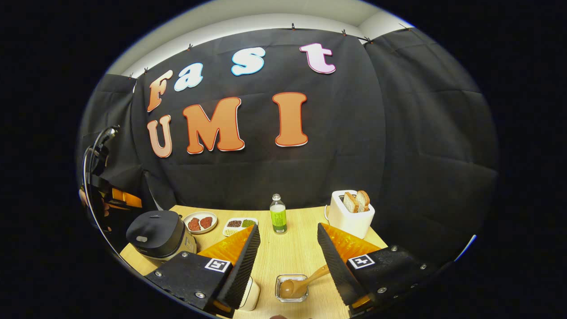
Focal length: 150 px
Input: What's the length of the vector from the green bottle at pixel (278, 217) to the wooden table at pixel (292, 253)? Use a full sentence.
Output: Measured in 3D, the distance from the green bottle at pixel (278, 217) to the wooden table at pixel (292, 253) is 17.1 centimeters.
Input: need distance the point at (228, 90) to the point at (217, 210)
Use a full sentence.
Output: In the real scene, the point at (228, 90) and the point at (217, 210) are separated by 79.2 centimeters, point to point.
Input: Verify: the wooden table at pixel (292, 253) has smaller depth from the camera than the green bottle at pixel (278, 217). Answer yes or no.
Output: yes
